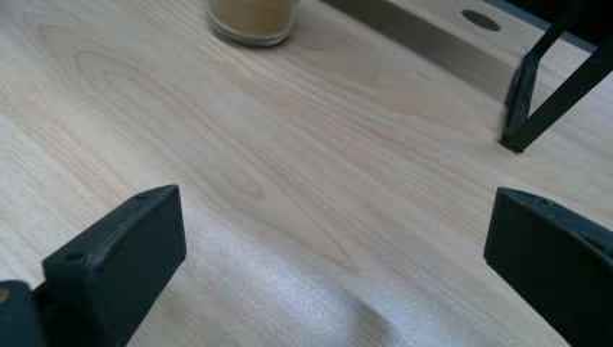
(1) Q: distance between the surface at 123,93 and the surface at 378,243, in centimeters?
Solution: 10.9
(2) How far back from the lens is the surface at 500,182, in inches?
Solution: 5.7
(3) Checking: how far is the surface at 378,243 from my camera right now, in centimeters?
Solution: 10.6
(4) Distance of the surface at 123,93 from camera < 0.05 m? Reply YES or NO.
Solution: NO.
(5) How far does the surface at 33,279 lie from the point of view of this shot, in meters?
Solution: 0.075
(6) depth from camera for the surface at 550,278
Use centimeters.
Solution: 6.1
